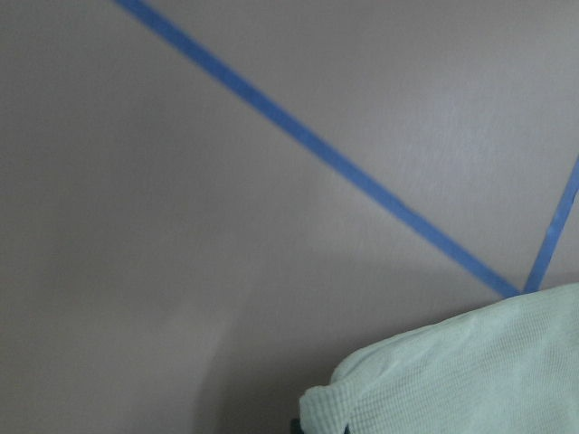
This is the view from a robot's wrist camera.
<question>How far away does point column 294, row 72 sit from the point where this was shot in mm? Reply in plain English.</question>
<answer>230 mm, roughly.</answer>
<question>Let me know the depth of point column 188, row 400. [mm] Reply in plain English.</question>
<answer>Approximately 196 mm.</answer>
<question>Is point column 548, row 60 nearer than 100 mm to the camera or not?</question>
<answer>No</answer>
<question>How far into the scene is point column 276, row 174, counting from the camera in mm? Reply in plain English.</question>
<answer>Maybe 221 mm.</answer>
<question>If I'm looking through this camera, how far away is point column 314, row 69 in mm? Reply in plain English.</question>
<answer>Estimated at 233 mm.</answer>
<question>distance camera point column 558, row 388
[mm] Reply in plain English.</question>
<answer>I'd estimate 247 mm.</answer>
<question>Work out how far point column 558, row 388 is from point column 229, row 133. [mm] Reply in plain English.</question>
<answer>approx 241 mm</answer>
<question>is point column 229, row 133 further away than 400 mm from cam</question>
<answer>No</answer>
